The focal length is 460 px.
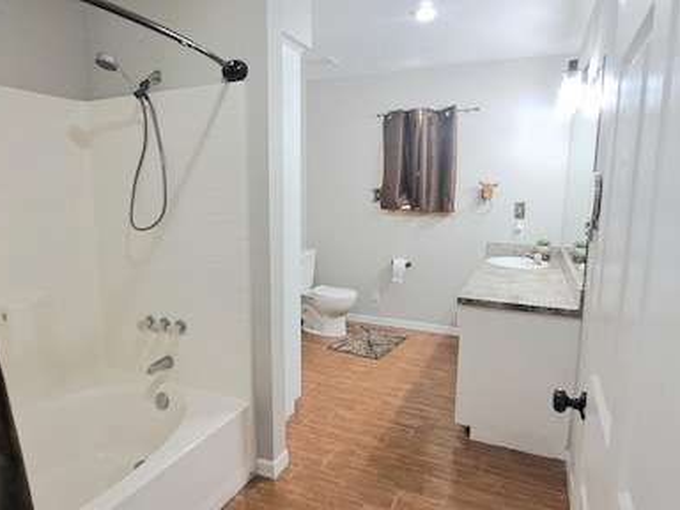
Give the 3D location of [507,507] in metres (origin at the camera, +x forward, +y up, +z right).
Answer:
(2.02, -1.08, 0.71)

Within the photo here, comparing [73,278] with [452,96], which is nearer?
[73,278]

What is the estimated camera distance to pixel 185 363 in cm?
218

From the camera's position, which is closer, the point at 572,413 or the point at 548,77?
the point at 572,413

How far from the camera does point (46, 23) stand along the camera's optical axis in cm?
202

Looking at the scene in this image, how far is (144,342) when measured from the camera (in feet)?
7.49

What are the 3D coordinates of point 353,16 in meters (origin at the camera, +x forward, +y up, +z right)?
(2.70, 1.39, 0.07)

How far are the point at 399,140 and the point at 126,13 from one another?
2833mm

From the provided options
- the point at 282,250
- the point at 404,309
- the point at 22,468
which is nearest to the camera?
the point at 22,468

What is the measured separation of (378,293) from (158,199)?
274 cm

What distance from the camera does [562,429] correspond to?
230 centimetres

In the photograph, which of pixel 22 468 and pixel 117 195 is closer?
pixel 22 468

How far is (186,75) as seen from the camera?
6.46 ft

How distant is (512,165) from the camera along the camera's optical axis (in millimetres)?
3842

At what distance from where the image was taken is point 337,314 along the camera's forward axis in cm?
401

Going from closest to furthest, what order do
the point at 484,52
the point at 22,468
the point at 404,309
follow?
the point at 22,468
the point at 484,52
the point at 404,309

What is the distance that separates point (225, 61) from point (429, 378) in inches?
97.2

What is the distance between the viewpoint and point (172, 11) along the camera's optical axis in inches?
76.5

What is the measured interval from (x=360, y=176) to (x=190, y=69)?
2528 mm

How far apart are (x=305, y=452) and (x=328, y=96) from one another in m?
3.20

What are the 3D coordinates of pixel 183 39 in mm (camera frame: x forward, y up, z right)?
(1735, 821, -601)

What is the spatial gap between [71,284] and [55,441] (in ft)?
2.35

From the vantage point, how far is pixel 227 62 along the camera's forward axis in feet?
6.01
